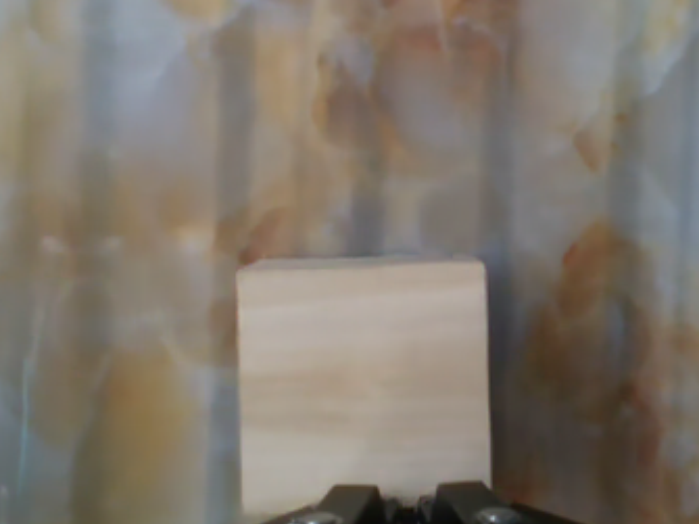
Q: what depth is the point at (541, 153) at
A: 282 millimetres
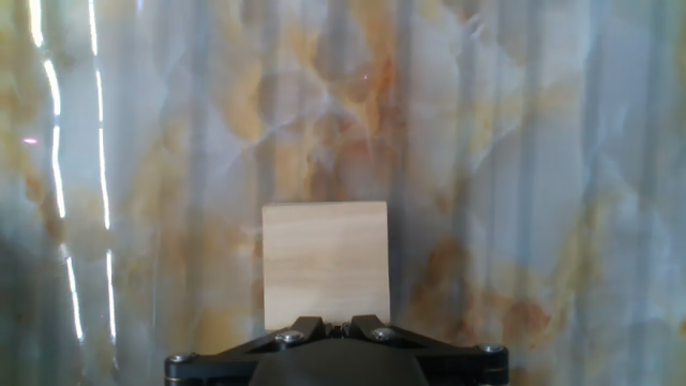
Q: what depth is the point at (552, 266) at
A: 302 millimetres
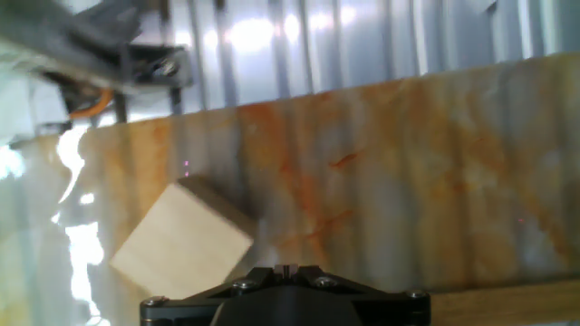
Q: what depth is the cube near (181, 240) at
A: 241 millimetres
